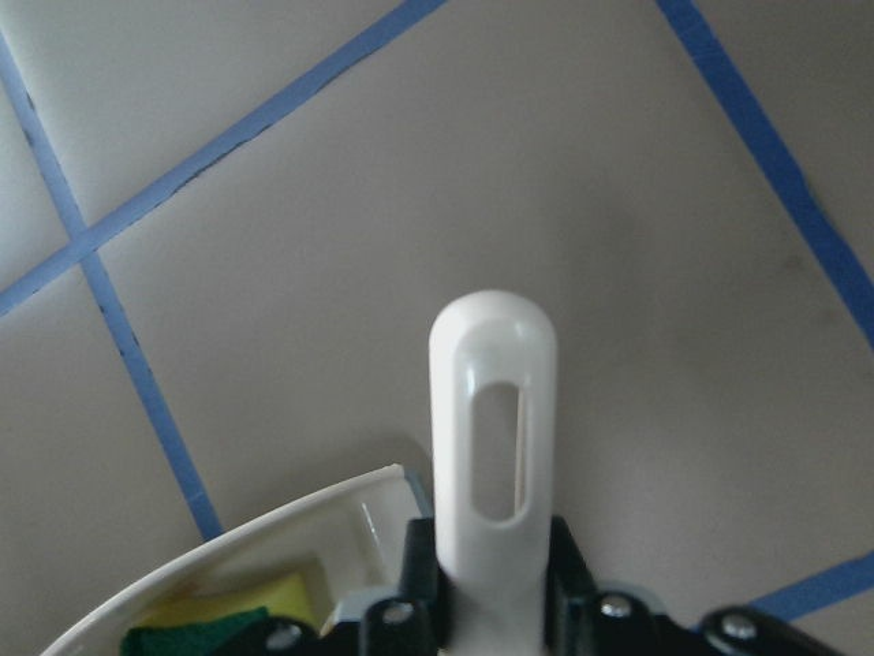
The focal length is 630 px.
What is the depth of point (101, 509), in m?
0.267
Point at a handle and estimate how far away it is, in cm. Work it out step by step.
Pixel: (493, 338)
Edge pixels: (434, 473), (551, 473)
Span in pixels = 551 - 434 = 117 px
True span ≈ 2.5 cm
Distance = focal length × true span / span in pixels = 630 × 2.5 / 117 = 13.5 cm
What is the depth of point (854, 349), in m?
0.196
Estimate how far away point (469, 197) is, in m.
0.229
